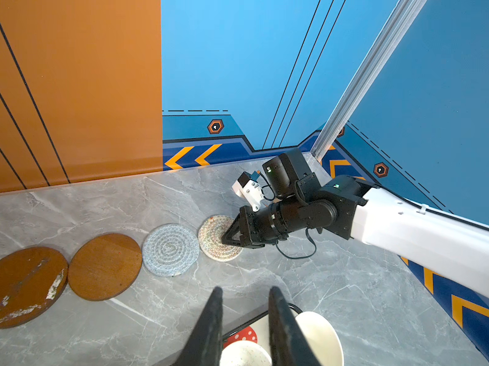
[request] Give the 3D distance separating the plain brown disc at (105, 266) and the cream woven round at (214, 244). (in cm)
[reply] 19.6 cm
